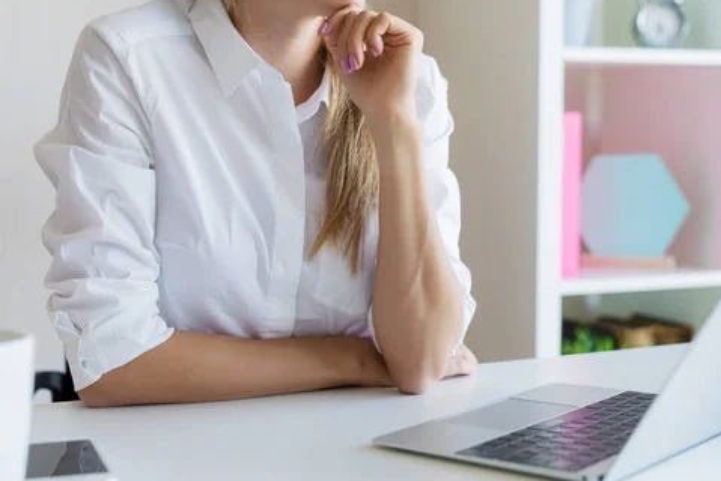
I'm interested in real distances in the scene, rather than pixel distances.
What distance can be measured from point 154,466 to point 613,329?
1.79 meters

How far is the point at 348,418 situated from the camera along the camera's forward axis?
0.99m

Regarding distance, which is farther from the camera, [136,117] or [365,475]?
[136,117]

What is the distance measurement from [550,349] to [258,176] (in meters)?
0.96

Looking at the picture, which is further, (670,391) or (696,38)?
(696,38)

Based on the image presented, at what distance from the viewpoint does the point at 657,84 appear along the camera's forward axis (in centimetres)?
250

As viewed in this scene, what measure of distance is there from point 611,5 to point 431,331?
150 cm

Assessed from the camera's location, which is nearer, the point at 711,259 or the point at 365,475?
the point at 365,475

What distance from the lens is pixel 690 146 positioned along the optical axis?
2.43 m

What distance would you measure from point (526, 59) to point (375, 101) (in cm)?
80

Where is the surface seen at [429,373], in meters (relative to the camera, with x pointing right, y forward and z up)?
(0.08, 1.18, -0.14)

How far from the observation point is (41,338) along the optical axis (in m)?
2.07

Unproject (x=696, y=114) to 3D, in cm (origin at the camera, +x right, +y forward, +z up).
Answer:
(75, 241, 28)

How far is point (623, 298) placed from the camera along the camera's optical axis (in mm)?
2522

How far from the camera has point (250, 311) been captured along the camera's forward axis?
138cm

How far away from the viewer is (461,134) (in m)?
2.36

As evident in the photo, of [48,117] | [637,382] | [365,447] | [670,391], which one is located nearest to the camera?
[670,391]

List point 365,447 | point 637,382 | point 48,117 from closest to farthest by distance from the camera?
point 365,447 → point 637,382 → point 48,117

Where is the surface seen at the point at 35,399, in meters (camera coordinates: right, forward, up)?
(-0.65, 2.19, -0.32)

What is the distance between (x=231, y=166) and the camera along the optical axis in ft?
4.51

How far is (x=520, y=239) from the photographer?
2.16m

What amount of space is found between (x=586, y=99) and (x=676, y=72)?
0.78 ft

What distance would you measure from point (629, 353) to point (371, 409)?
1.44 ft
